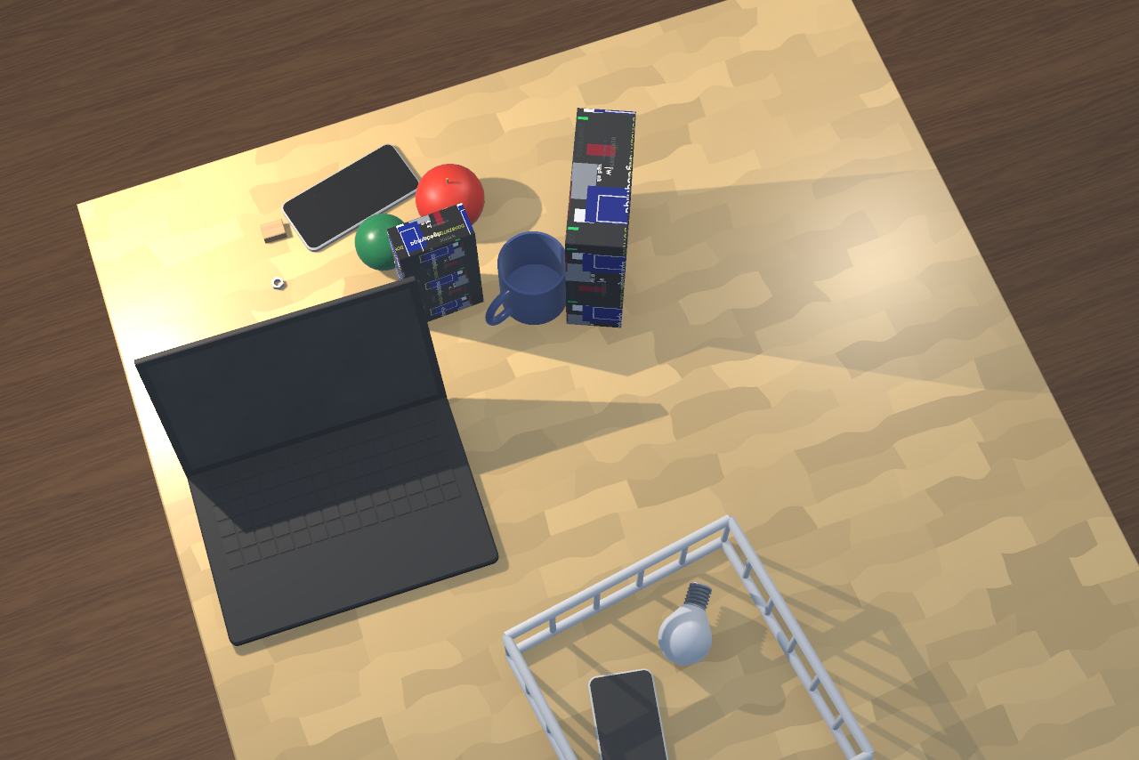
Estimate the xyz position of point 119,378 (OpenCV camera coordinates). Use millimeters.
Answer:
(-751, -2, 2772)

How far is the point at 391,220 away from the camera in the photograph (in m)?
1.913

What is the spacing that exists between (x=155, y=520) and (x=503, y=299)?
1.059 metres

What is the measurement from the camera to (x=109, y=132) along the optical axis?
294.8 centimetres

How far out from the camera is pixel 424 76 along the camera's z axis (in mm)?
2987

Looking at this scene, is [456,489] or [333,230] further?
[333,230]

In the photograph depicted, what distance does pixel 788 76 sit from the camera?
2052 mm

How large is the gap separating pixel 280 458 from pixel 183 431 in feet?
0.379

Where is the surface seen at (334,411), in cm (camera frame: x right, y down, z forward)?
(-26.2, 3.5, 184.6)

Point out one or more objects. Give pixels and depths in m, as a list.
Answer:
- phone [351, 198]: 1.983 m
- box [440, 260]: 1.801 m

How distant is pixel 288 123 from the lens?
295.3 cm

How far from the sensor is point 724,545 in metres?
1.817

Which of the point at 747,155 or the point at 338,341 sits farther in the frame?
the point at 747,155

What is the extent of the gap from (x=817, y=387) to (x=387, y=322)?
49.8 cm

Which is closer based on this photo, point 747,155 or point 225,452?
point 225,452

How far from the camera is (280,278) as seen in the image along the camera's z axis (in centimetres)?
194.5

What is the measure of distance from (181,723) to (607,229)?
124.4 cm

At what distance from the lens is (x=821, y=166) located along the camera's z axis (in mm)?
2005
